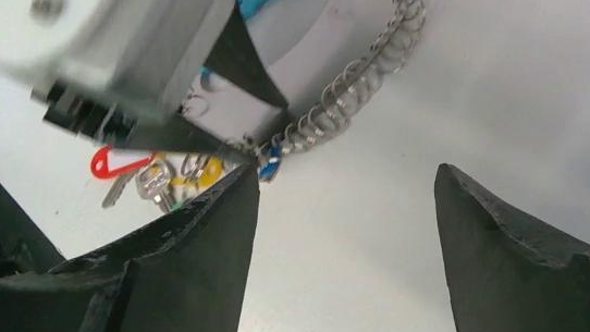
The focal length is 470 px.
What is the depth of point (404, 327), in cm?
22.0
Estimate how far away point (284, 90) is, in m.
0.291
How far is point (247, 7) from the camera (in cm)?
32.1
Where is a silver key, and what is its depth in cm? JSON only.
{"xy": [124, 179], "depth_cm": 29.8}
